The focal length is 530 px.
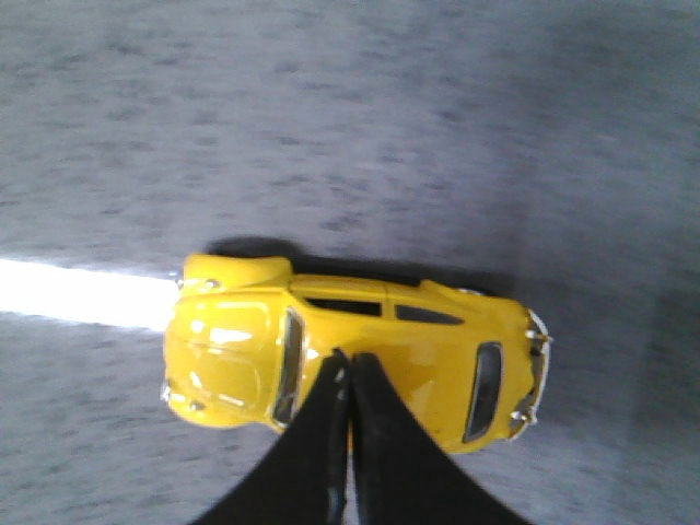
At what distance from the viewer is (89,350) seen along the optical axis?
0.534 feet

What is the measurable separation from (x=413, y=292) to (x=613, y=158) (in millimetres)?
79

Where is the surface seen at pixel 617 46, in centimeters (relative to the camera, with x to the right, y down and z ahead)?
(7.8, -6.1, 16.1)

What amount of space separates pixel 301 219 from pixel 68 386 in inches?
3.43

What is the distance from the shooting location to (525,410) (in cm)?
14.1

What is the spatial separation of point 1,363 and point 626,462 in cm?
19.8

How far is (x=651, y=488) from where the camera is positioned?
17.7cm

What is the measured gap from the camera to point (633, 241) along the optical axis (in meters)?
0.17

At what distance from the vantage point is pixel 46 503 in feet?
0.55

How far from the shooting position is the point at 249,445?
169 millimetres

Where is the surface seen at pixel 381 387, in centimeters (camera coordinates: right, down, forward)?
(0.5, 2.5, 9.8)

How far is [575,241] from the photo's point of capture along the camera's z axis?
0.547 ft

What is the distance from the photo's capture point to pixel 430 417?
0.421 feet

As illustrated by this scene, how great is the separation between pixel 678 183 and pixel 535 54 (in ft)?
0.20

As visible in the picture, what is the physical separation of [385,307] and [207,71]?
3.43 inches

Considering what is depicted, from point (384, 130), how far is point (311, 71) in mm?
28

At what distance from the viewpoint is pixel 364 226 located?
16.4 centimetres

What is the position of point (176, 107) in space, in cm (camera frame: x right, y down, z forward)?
(-5.2, -4.2, 15.7)
